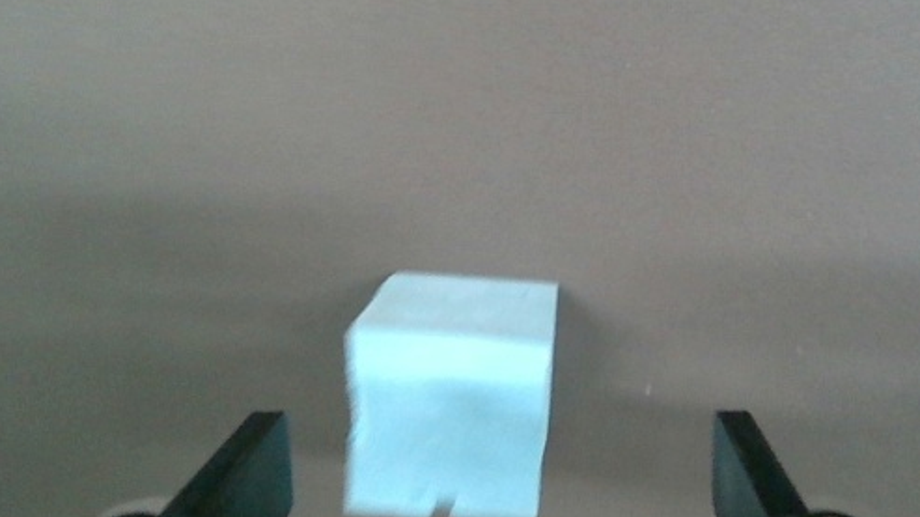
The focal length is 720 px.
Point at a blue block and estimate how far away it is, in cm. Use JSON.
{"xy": [452, 400], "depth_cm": 21.7}
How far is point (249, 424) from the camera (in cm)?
14.4
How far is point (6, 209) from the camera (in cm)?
27.3
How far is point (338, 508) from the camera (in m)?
0.29
